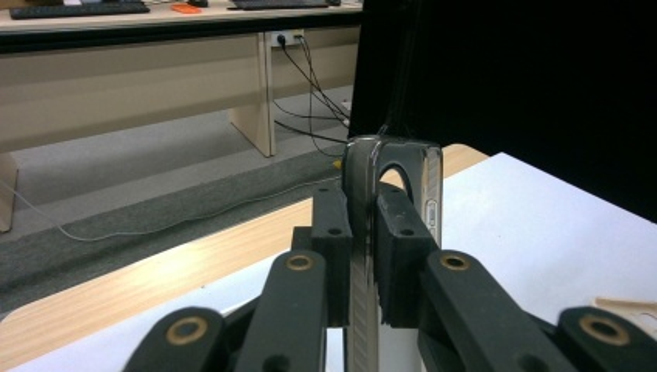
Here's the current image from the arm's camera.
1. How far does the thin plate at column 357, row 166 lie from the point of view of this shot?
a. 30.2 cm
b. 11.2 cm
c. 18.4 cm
b
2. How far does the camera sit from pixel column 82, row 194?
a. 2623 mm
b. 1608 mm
b
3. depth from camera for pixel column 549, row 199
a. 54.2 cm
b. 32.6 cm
a
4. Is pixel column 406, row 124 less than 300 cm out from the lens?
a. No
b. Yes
b
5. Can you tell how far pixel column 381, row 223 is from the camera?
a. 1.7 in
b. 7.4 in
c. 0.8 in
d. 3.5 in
d
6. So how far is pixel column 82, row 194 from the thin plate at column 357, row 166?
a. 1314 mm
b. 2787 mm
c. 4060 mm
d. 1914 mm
d
